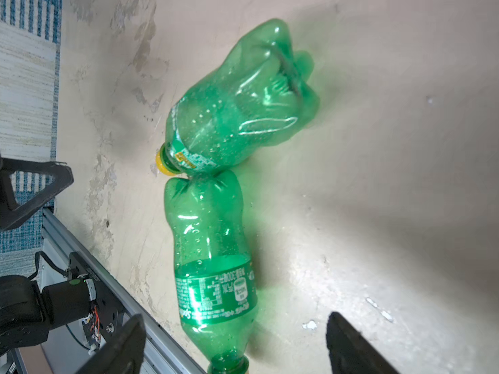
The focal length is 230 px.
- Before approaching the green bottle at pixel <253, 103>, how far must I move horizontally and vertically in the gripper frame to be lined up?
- It's 1.1 cm right and 7.6 cm up.
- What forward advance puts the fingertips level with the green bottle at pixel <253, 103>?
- About 6.6 cm along the axis.
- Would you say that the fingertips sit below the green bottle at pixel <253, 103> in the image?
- Yes.
